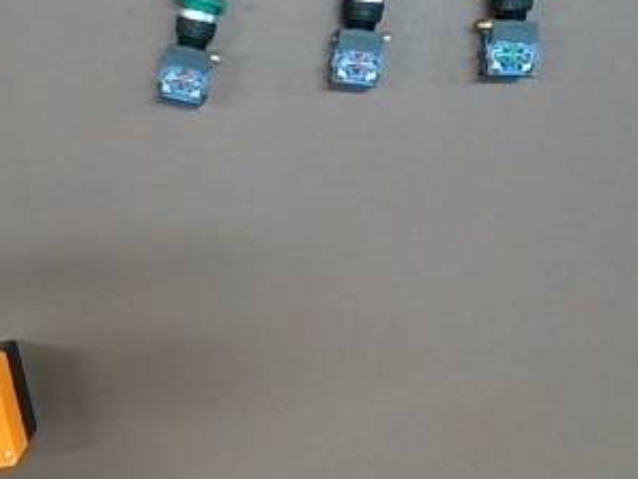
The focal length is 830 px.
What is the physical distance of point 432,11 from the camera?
2.040ft

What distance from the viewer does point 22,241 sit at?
621 mm

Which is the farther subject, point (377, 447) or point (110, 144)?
point (377, 447)

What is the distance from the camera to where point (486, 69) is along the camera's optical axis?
0.614 m

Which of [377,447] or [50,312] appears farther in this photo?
[377,447]

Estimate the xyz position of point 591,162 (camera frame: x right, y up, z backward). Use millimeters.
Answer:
(203, 59, -650)

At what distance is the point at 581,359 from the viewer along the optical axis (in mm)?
675

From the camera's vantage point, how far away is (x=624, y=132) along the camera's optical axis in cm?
64.8

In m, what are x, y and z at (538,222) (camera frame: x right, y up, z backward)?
(0.164, 0.014, -0.654)

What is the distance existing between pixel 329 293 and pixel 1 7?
0.329 m

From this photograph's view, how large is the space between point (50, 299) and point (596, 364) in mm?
428

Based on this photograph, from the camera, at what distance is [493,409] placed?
26.59 inches

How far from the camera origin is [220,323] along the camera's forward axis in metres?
0.645

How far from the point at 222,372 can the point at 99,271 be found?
12.4 centimetres

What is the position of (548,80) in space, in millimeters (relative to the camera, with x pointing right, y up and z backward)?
(169, 119, -637)

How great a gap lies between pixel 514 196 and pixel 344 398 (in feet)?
0.666

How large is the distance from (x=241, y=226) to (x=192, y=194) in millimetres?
45

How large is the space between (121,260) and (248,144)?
5.20 inches

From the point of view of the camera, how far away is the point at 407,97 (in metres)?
0.630

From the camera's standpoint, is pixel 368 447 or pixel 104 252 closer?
pixel 104 252

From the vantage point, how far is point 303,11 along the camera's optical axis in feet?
2.010
